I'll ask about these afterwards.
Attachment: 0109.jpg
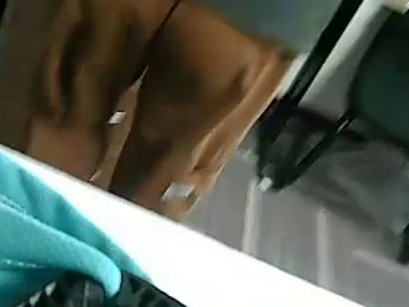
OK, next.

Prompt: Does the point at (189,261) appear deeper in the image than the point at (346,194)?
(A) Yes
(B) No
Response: B

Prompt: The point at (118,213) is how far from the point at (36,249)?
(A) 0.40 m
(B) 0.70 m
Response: A

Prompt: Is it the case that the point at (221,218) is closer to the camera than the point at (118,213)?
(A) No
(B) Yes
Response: A

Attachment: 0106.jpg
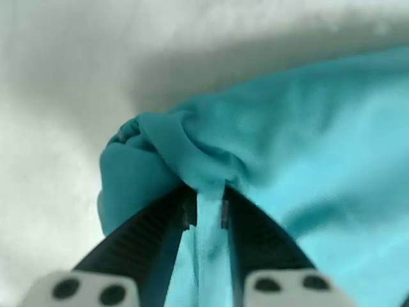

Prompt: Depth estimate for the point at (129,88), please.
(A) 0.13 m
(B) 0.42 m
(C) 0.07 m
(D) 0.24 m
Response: A

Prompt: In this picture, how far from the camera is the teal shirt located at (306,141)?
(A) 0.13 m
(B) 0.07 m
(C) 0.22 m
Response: A

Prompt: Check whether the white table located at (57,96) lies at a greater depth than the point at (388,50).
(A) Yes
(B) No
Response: A

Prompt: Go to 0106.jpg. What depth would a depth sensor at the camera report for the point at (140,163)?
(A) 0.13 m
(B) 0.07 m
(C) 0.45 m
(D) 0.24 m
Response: A

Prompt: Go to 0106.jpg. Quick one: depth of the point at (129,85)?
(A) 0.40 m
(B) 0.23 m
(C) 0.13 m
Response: C

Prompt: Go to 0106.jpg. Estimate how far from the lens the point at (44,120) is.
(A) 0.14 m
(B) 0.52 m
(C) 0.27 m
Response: A

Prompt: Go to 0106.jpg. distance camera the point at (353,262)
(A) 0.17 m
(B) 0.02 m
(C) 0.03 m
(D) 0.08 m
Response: A

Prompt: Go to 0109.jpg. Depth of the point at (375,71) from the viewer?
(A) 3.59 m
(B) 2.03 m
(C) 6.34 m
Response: B

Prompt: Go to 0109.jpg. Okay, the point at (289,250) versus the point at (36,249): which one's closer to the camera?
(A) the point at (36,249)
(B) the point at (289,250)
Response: A

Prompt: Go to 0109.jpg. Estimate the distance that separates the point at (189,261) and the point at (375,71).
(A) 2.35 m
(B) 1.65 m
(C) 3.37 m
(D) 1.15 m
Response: B

